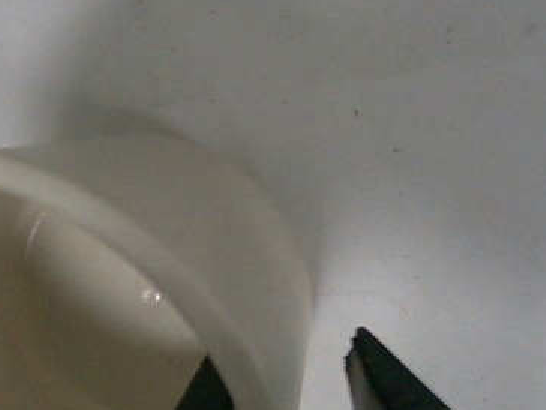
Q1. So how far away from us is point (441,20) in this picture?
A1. 153 millimeters

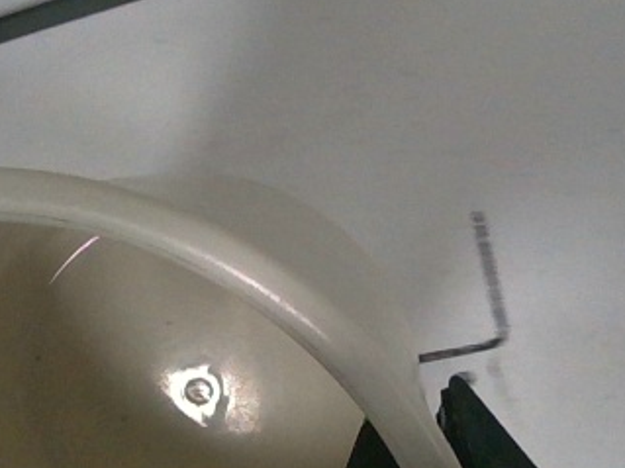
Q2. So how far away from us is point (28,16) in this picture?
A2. 239 millimeters

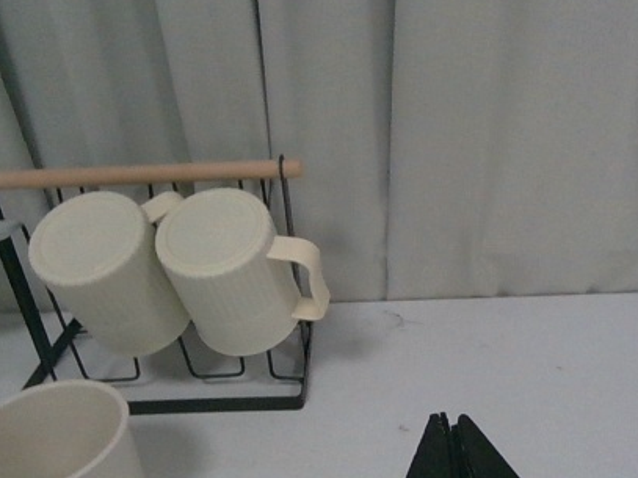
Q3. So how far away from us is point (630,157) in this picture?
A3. 505 millimeters

